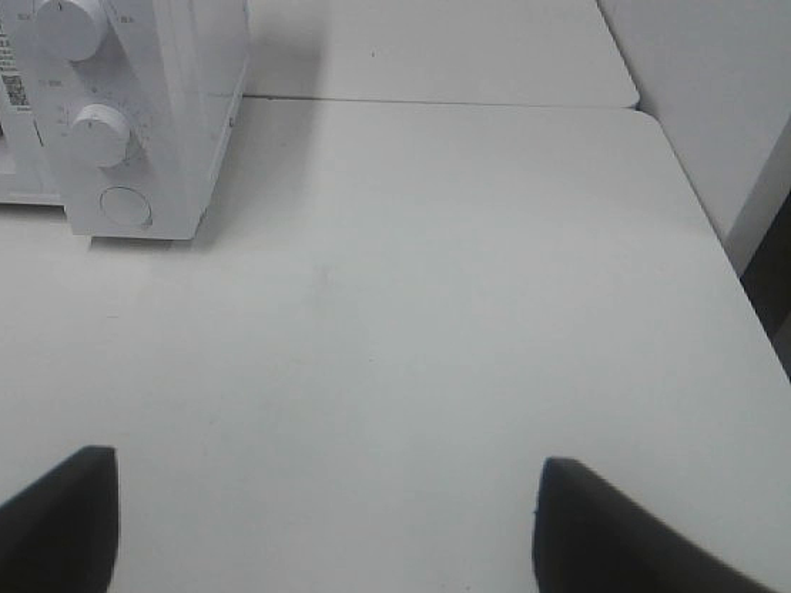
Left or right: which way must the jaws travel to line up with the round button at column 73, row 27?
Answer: left
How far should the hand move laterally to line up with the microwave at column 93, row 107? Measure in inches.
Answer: 5.7 in left
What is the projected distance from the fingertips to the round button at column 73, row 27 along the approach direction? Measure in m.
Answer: roughly 0.338 m
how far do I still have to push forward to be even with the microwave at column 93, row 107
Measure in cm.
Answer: roughly 37.0 cm
